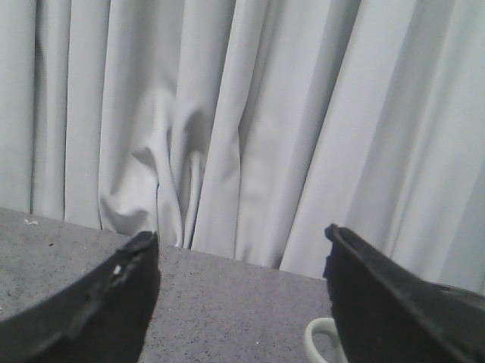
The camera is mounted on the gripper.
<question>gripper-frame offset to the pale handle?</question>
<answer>Right by 6.5 centimetres, down by 15.1 centimetres, forward by 13.7 centimetres.</answer>
